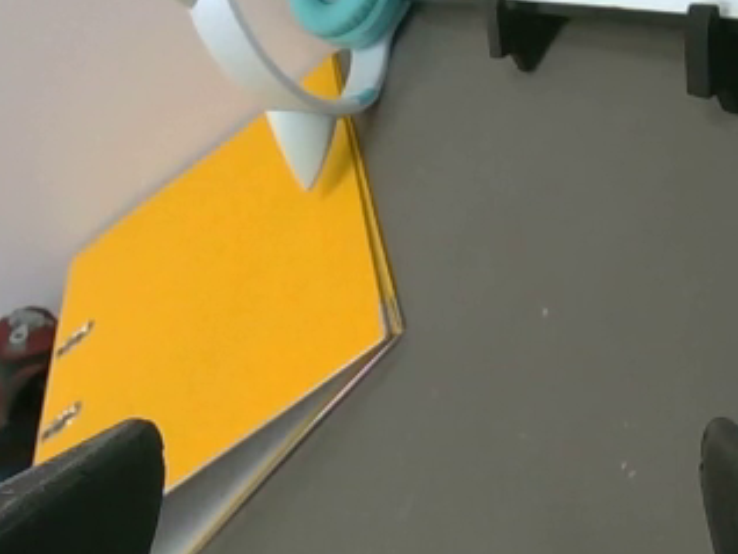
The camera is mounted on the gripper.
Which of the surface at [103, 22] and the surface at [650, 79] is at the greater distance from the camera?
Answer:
surface at [103, 22]
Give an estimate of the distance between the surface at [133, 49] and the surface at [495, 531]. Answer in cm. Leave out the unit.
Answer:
47.7
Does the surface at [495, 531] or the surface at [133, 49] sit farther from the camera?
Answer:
surface at [133, 49]
